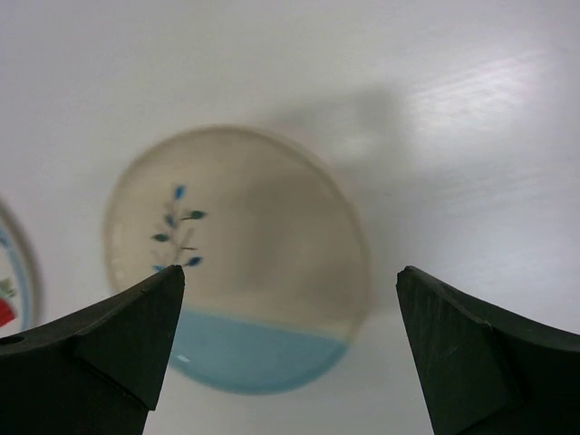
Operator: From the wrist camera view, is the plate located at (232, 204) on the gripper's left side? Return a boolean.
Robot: true
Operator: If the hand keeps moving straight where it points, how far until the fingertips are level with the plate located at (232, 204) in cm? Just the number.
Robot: 9.3
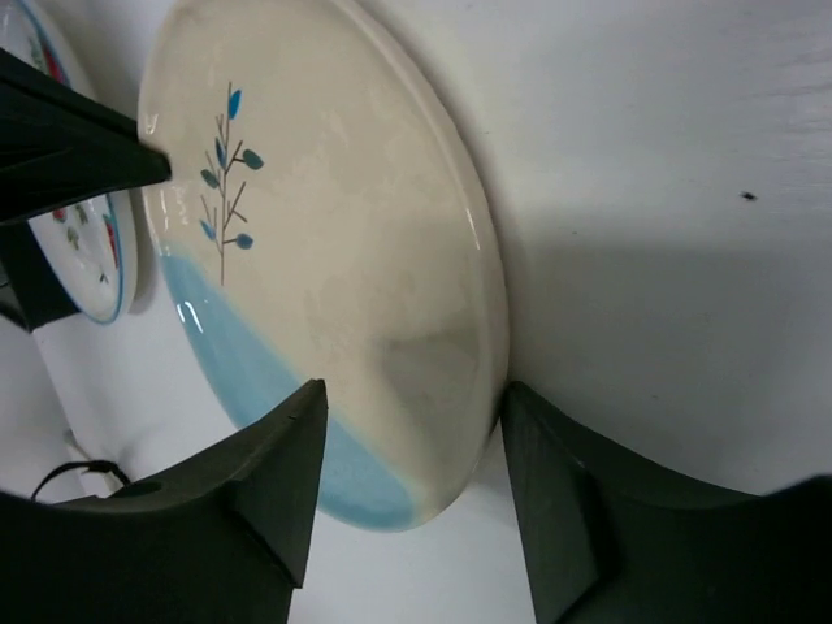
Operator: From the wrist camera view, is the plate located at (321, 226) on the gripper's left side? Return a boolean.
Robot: true
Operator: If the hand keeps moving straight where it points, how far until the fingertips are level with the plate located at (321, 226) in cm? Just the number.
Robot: 5.3
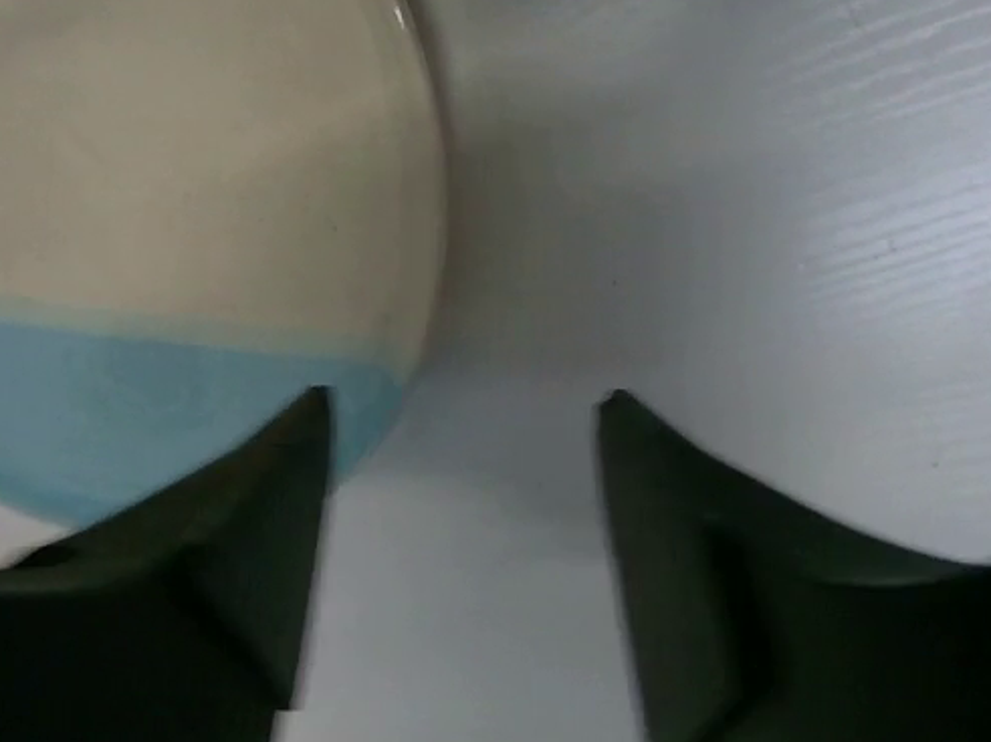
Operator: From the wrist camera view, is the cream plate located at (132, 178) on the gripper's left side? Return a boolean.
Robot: true
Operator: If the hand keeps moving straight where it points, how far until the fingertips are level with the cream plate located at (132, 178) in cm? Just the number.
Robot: 5.4
